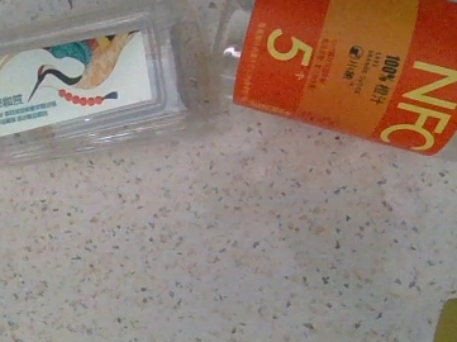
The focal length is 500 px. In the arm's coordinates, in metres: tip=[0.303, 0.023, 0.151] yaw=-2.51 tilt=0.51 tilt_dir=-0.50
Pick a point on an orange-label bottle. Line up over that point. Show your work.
Orange-label bottle: at (377, 60)
Spot straight below the gripper: (259, 215)
Error right in the picture ≈ 0.044 m
Error up in the picture ≈ 0.060 m
Picture right, in the arm's axes = (cos(yaw), sin(yaw)) = (cos(-2.51), sin(-2.51)) = (-0.807, -0.590)
Picture up, in the arm's axes = (-sin(yaw), cos(yaw)) = (0.590, -0.807)
Move = error right · picture right + error up · picture up = 0.044 · (-0.807, -0.590) + 0.060 · (0.590, -0.807) = (0.000, -0.074) m
New position = tip + move = (0.303, 0.023) + (0.000, -0.074) = (0.303, -0.051) m
Distance to move = √(0.000² + (-0.074)²) = 0.074 m
Lined up before the move (within 0.02 m)? 0.074 ≥ 0.02, so no
